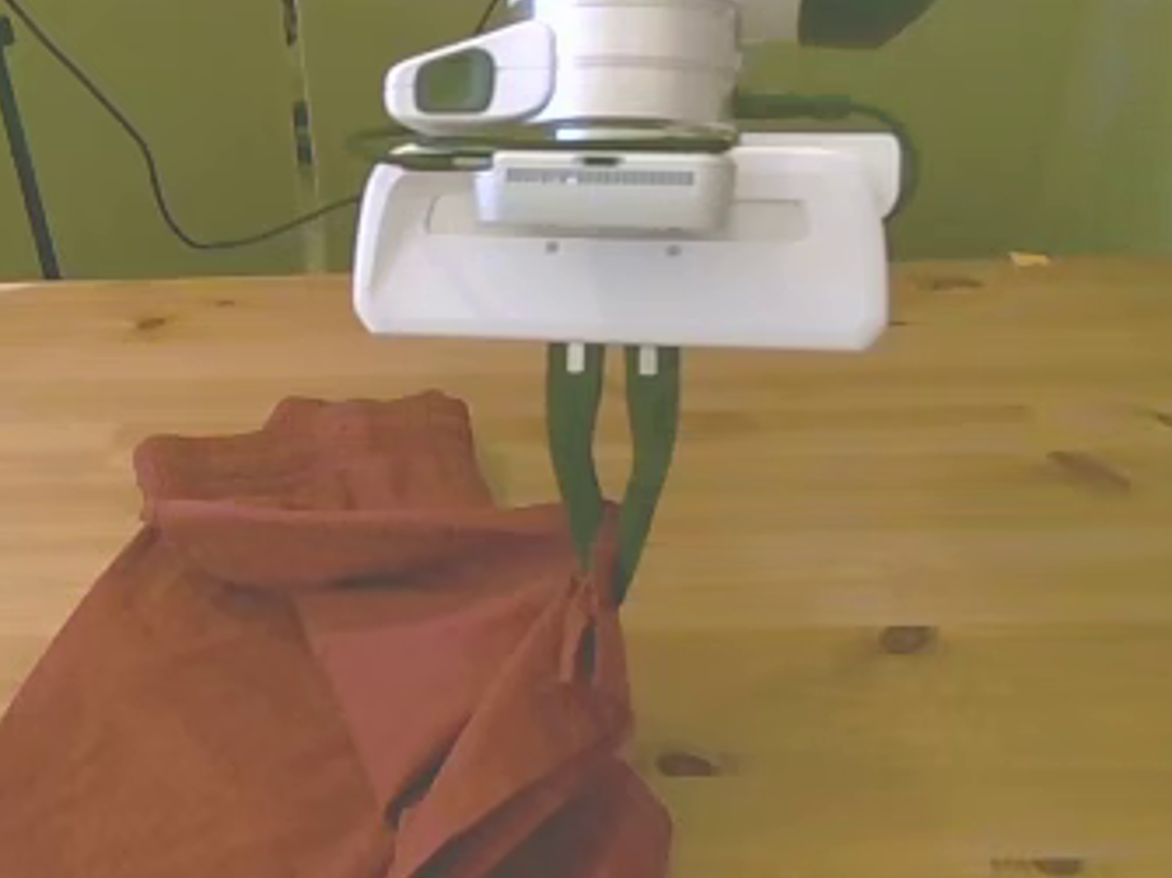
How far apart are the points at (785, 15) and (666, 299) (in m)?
0.15
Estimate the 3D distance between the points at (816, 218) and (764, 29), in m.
0.12
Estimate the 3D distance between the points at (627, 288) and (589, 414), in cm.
5.0
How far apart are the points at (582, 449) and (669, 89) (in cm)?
13.8
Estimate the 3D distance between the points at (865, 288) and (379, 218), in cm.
18.1
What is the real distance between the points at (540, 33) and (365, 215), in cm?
9.5
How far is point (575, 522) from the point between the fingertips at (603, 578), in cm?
2.8
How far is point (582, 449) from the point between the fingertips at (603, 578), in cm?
5.4
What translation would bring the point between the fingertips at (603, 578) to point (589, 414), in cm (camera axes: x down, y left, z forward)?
-6.5, 0.7, -1.4
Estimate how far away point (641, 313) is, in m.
0.51
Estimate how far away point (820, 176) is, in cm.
48.9
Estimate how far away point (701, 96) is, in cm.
48.5
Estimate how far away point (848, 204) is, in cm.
48.8
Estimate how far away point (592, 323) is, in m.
0.51
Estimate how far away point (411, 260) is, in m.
0.52
